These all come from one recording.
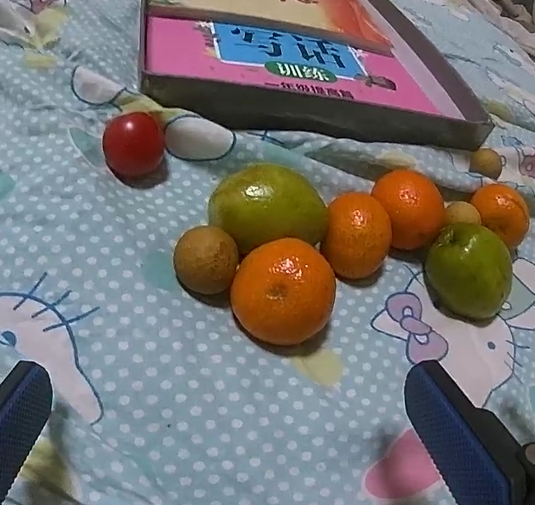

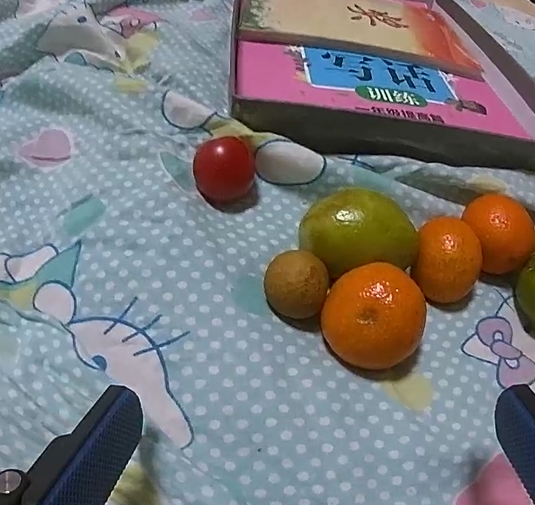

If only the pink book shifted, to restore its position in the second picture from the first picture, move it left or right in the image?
Right
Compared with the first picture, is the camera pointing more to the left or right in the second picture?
Left
